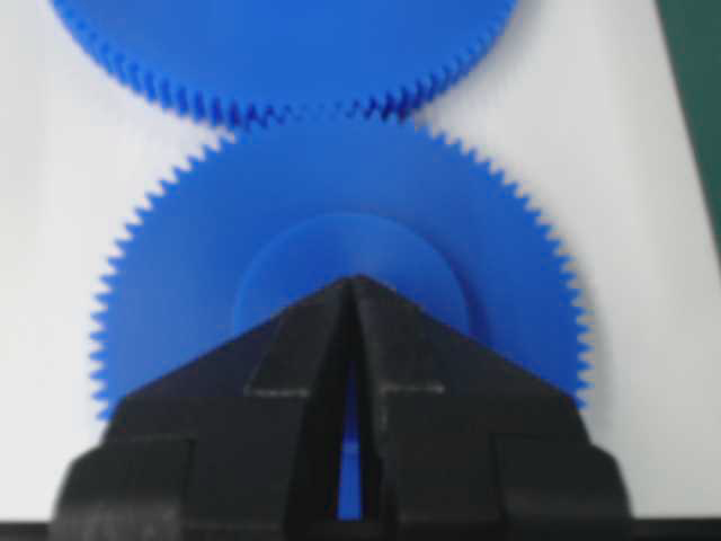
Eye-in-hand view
Report the depth value at the surface at [193, 207]. Report lengths in inches. Round it. Tell me briefly.
=> It's 7 inches away.
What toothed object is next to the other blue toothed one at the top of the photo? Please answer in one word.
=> Gear
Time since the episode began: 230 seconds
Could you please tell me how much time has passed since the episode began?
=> 230 seconds
How far is the large gear at [283, 46] from me, looking through this camera, in inches? Round it. Tell me briefly.
=> Around 8 inches.
depth of the surface at [702, 300]
Report lengths in inches. Round it. Tell me briefly.
=> Close to 8 inches.
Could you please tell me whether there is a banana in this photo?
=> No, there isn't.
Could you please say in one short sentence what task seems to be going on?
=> The gripper seems to be placing or meshing blue gears together.
